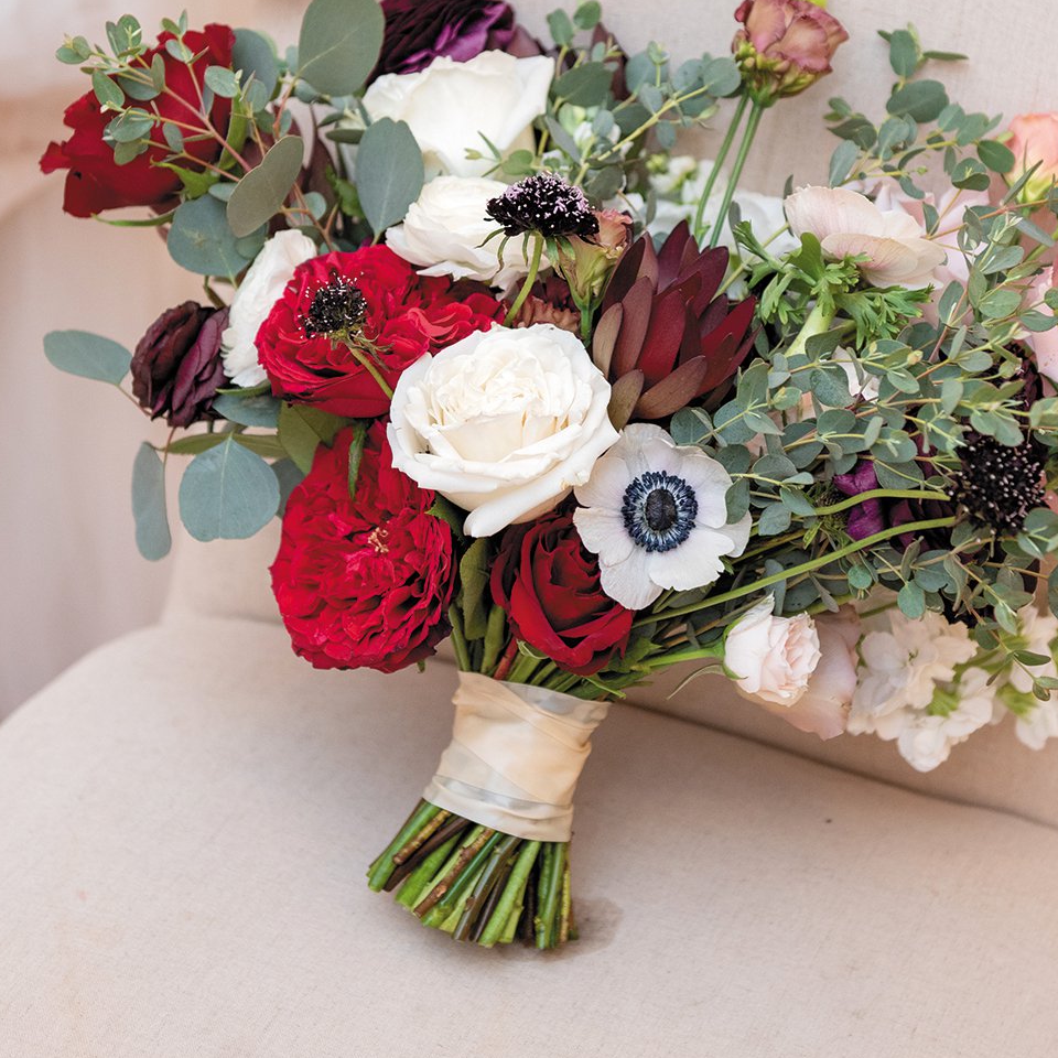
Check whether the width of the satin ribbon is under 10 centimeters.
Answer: yes
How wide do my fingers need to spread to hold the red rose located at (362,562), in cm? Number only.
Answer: 7.9
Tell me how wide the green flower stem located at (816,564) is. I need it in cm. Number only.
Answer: 0.5
